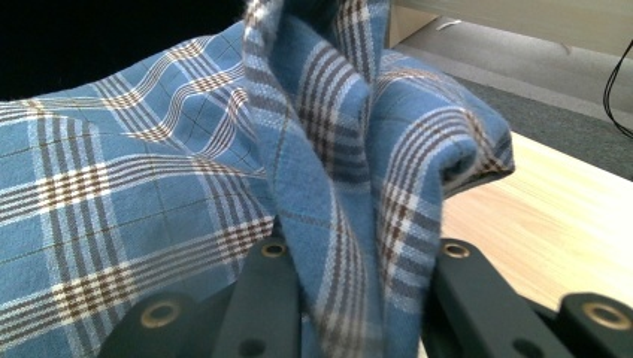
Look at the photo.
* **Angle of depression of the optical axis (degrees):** 47
